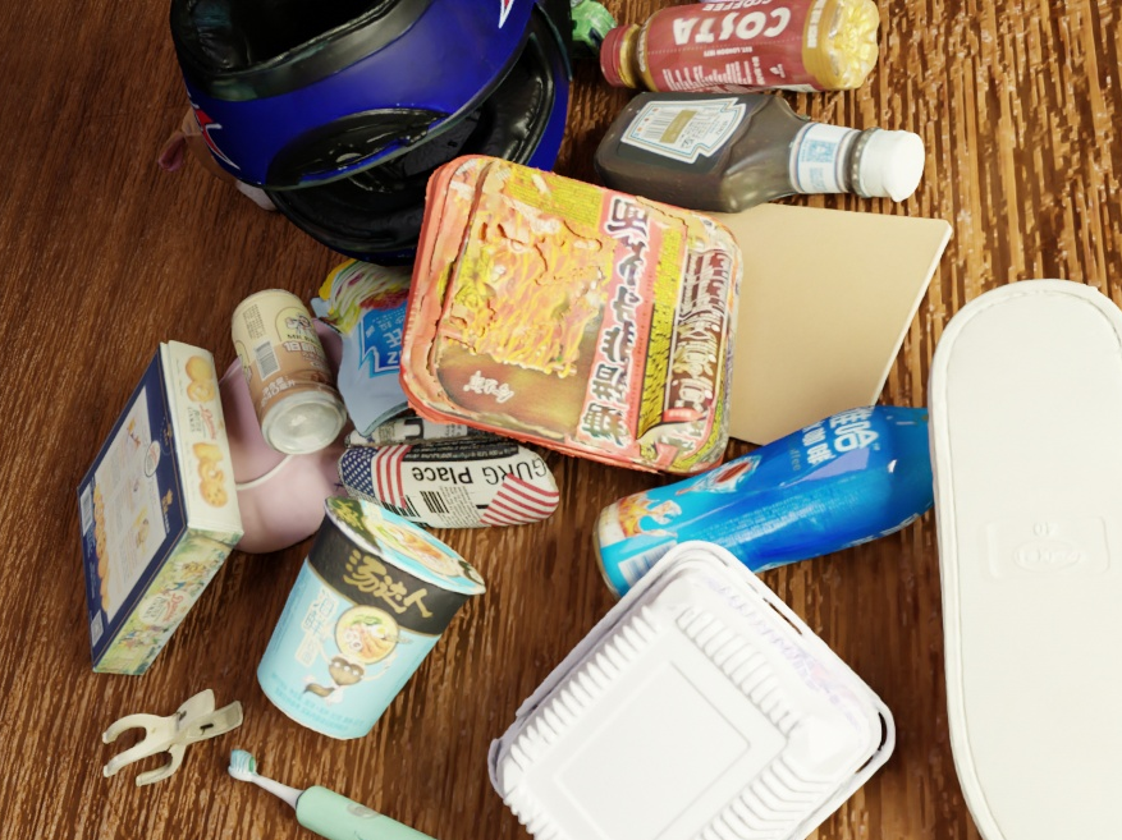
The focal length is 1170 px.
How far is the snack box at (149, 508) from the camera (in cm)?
87.8
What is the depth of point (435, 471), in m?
0.705
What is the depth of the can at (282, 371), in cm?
81.2
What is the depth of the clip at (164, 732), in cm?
82.2
